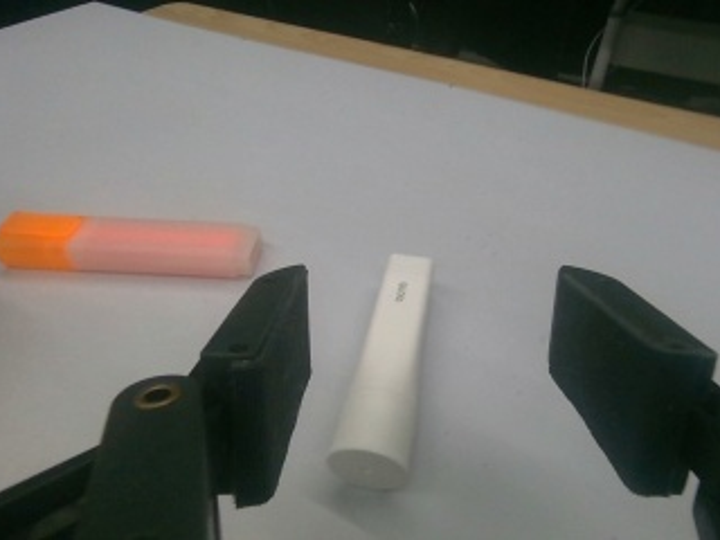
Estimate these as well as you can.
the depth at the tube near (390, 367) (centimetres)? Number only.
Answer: 15.8
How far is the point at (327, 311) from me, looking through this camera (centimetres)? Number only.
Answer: 20.4
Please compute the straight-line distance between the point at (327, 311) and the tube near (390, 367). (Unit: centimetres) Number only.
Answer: 5.4
